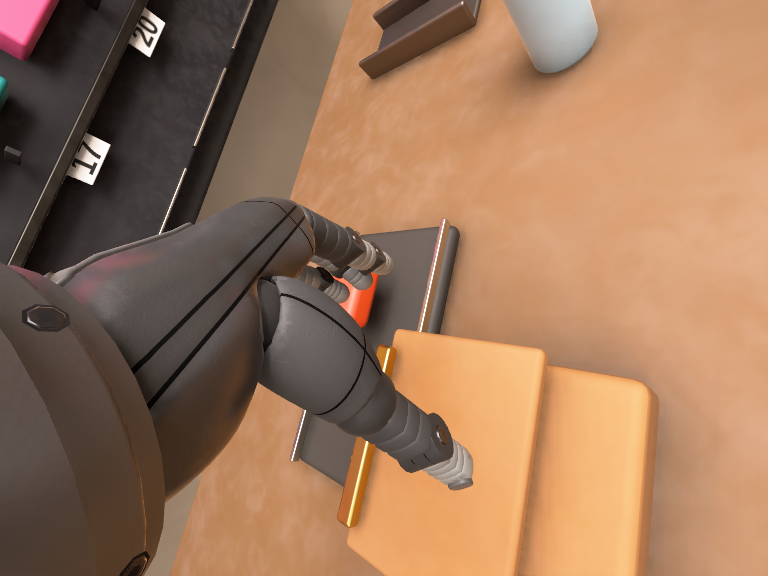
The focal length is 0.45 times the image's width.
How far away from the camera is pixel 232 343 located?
0.06 metres

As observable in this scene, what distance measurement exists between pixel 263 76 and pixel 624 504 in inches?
81.23

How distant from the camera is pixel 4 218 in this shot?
0.63 metres

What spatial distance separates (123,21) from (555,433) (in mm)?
991

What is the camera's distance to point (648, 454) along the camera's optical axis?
7.12 inches

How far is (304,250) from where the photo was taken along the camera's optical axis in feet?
0.33

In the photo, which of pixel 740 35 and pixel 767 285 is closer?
pixel 767 285

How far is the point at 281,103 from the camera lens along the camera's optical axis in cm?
182.1

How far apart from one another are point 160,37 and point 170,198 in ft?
1.16

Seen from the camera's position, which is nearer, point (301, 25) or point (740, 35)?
point (740, 35)

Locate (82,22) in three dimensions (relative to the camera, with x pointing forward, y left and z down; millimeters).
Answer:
(702, 590, -519)

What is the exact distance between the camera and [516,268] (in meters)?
0.30

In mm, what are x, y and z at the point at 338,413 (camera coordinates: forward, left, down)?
(87, 11, 30)

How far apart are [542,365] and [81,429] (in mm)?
200

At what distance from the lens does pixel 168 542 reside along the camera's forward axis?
4.922 ft

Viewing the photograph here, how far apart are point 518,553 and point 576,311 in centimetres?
15.9

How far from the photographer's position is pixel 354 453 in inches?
9.67

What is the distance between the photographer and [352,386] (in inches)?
3.33

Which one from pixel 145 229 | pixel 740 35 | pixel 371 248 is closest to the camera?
pixel 371 248

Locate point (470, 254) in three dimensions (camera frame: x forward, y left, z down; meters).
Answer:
(0.336, -0.081, -0.031)

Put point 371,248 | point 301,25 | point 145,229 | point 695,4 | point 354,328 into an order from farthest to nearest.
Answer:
point 301,25, point 145,229, point 695,4, point 371,248, point 354,328

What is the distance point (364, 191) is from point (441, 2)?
0.911 ft

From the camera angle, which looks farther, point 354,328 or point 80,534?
point 354,328
